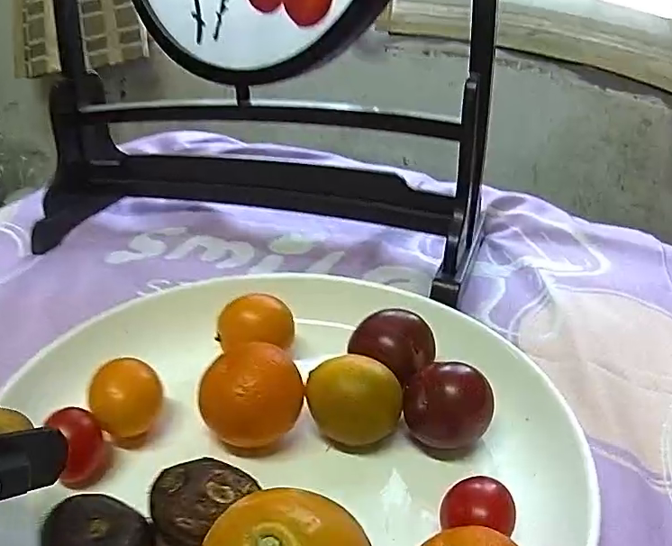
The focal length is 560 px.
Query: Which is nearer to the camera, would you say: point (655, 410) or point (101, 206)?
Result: point (655, 410)
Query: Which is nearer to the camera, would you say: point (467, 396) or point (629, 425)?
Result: point (467, 396)
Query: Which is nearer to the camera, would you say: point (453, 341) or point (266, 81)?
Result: point (453, 341)
